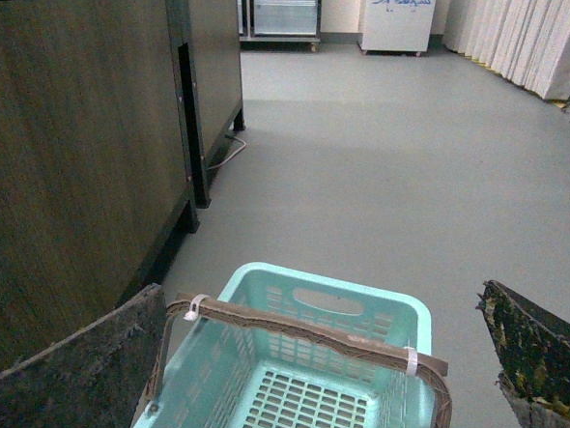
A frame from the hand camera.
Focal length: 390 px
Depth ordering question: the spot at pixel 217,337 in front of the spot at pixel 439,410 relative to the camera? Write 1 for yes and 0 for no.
0

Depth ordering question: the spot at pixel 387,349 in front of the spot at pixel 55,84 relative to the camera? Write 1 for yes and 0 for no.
1

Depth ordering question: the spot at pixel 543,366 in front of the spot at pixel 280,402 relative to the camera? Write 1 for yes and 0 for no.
1

